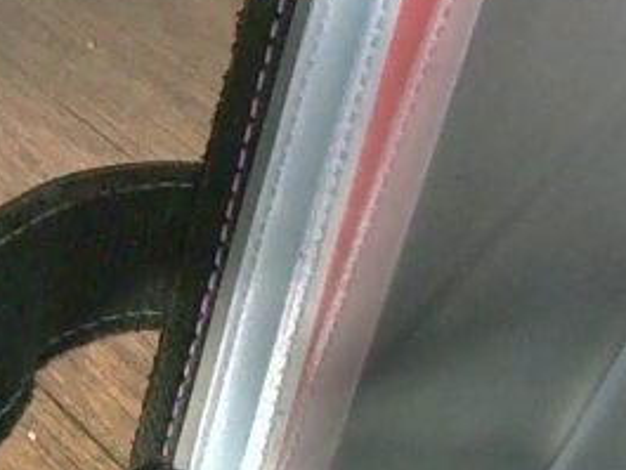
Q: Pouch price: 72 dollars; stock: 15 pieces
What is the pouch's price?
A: The pouch's price is 72 dollars.
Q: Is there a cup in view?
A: No, there isn't.
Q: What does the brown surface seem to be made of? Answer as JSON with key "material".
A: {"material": "wood"}
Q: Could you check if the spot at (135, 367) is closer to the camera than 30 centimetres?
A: yep
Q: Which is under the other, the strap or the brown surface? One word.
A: Surface
